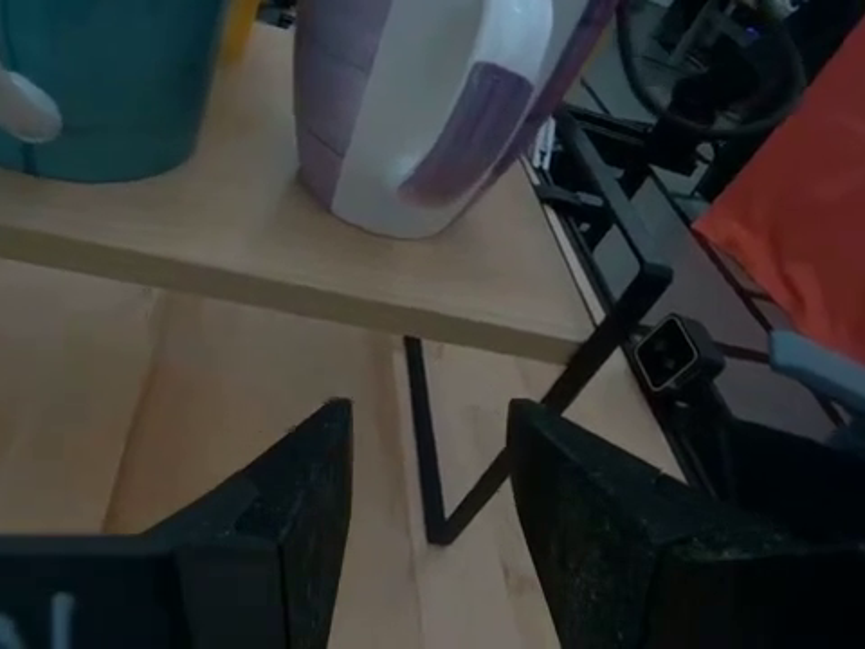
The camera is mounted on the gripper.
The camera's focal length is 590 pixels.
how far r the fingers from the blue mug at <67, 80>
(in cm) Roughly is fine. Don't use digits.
Twelve centimetres
